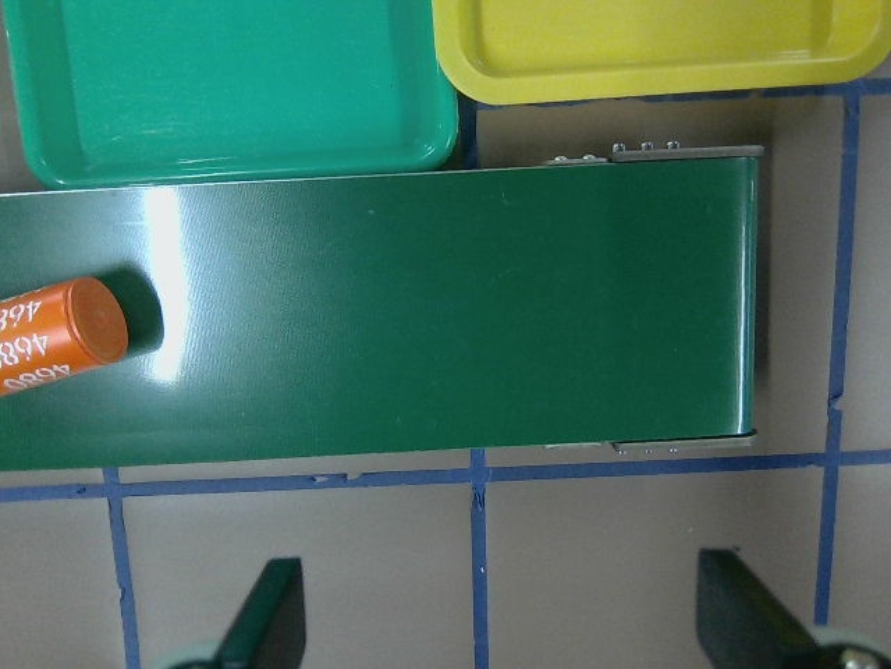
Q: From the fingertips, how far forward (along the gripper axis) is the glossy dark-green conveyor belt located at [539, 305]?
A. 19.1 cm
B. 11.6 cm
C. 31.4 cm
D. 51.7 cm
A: A
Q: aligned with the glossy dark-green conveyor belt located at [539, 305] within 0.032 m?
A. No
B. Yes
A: A
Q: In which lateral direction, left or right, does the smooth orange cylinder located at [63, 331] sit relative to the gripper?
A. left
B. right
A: A
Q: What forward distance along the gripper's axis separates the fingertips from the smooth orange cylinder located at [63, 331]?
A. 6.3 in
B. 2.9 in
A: A
